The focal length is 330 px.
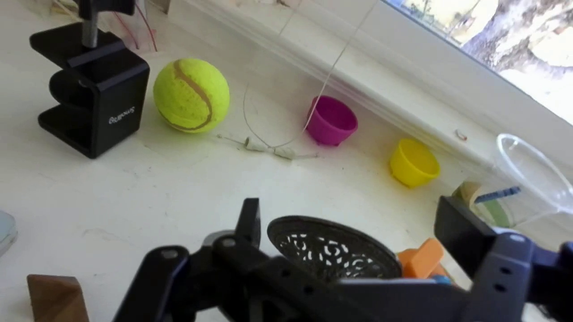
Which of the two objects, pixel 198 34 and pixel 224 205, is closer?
pixel 224 205

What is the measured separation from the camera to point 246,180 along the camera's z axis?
29.8cm

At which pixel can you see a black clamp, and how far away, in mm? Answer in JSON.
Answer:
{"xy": [119, 107], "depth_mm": 229}

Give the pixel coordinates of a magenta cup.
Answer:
[331, 120]

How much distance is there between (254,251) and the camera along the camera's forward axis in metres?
0.107

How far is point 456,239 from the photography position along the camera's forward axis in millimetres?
140

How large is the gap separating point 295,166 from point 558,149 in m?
0.385

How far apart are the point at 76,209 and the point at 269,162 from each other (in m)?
0.166

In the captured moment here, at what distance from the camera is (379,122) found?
422 mm

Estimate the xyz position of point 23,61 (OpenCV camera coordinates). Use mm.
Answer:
(-223, -85, 276)

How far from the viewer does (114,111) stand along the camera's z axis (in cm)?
22.7

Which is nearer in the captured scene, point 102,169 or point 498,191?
point 102,169

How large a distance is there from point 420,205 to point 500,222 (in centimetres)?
8.2

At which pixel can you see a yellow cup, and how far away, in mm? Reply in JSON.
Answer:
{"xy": [409, 165], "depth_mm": 384}

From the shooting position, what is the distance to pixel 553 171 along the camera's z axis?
13.80 inches

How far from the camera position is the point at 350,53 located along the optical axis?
1.405 ft

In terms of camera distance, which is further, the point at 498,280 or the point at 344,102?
the point at 344,102

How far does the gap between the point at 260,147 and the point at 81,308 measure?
0.204 meters

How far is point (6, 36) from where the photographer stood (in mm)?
286

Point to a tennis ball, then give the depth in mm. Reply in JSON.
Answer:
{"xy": [192, 95], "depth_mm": 265}

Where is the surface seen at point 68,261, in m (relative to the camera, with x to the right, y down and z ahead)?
(-0.131, 0.058, 0.195)
